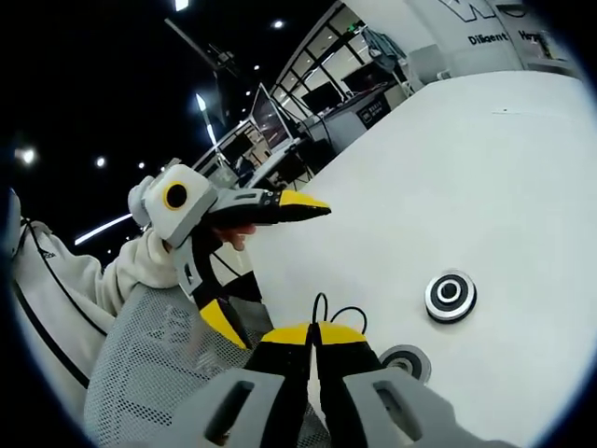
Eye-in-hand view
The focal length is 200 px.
Operator: Compute the depth of pixel <400, 88> in camera coordinates. (in centimetres) Leave out the unit.
Robot: 172
Operator: Depth to pixel <422, 370>, please. (in centimetres) Leave out the unit.
Robot: 9
Operator: Is pixel <367, 251> more than 17cm from where the picture was taken?
Robot: Yes.
Operator: i need the depth for pixel <405, 90>
(in centimetres) Leave out the unit.
Robot: 170
